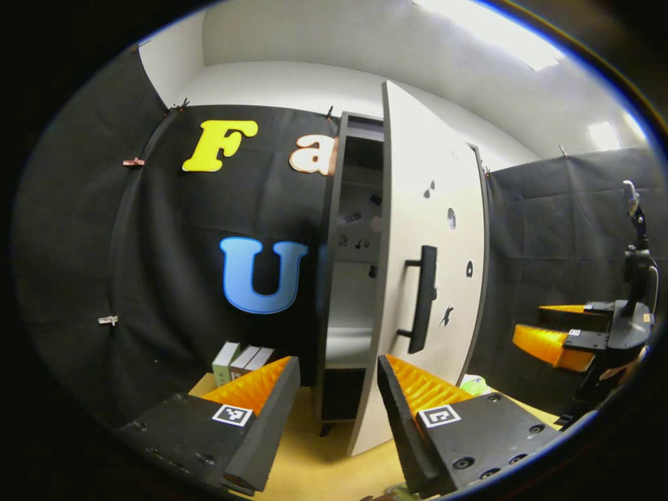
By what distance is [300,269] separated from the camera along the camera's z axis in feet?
2.685

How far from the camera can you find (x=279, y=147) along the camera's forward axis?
2.755 ft

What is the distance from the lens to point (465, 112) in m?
1.191

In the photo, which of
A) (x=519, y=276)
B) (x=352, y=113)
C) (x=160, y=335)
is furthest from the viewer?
(x=519, y=276)

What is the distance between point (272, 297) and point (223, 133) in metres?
0.819

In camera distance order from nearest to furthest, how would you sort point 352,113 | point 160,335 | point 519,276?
point 352,113, point 160,335, point 519,276

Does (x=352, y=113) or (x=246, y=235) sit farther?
(x=246, y=235)

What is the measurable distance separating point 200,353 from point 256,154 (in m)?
0.933

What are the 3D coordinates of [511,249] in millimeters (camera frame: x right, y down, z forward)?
(949, -12, 920)

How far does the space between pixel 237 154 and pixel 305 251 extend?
54.1 cm

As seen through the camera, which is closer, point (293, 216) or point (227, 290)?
point (227, 290)

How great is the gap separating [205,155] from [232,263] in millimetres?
525

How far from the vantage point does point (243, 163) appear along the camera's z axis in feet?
2.576

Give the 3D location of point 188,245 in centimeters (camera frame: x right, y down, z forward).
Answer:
(-53.2, -2.4, 69.3)

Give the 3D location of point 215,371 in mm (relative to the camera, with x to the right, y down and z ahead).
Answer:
(-284, 323, 400)

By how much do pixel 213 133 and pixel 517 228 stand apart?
158.9 centimetres

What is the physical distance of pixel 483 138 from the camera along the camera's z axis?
1.209 m

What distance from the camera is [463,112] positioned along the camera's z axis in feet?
3.898

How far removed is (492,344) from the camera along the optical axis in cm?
89.3

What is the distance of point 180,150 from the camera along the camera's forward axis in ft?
2.268

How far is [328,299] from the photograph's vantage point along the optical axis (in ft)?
1.300

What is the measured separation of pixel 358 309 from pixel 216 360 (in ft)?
1.535
